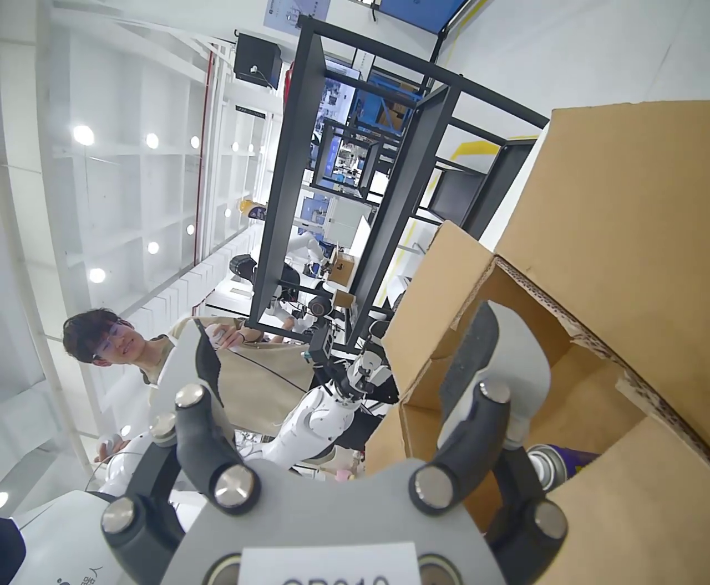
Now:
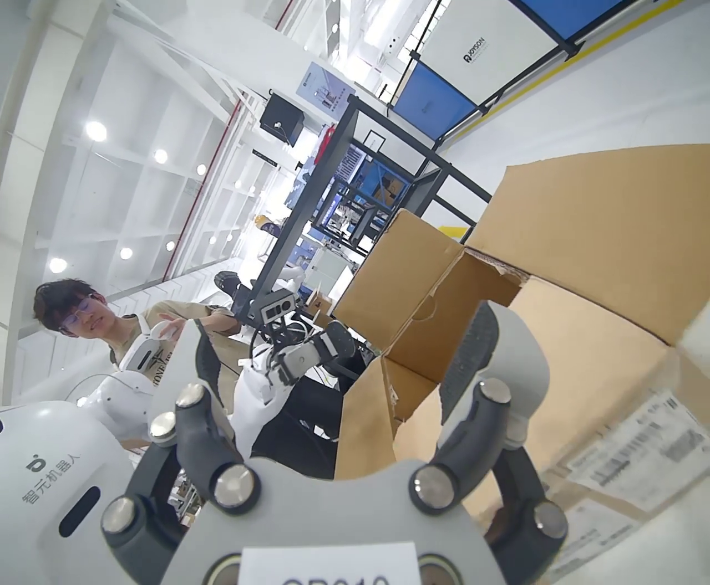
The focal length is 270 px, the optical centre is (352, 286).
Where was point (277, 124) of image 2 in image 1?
[253, 68]
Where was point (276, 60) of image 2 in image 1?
out of view
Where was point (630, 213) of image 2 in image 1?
out of view
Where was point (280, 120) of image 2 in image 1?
[255, 63]
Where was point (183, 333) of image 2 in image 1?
moved
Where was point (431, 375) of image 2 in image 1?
hidden
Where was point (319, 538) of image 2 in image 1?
on the gripper
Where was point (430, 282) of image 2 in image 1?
[452, 306]
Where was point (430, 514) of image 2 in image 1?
on the gripper
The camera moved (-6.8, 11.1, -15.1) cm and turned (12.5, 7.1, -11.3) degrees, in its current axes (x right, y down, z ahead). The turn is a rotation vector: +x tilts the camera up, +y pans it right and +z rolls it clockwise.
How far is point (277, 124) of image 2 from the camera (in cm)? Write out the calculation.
In image 1: (253, 68)
Lens distortion: too large to triangulate
Depth ≈ 370.9 cm
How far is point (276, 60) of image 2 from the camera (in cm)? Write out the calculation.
In image 1: out of view, so can't triangulate
Depth ≈ 320.7 cm
